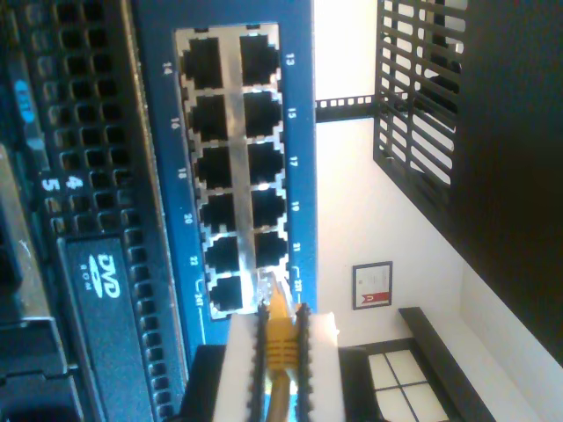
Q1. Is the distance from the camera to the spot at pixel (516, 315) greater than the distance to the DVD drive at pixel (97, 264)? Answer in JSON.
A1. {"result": true}

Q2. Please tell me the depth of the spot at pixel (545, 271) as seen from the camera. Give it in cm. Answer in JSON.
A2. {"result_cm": 30.3}

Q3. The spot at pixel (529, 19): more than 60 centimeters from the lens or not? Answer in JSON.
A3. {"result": false}

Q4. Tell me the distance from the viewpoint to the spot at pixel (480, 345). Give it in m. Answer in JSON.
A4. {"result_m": 3.256}

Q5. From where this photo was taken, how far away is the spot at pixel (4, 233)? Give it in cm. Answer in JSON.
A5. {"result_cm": 12.9}

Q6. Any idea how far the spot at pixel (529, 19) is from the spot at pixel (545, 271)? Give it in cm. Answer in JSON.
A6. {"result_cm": 13.8}

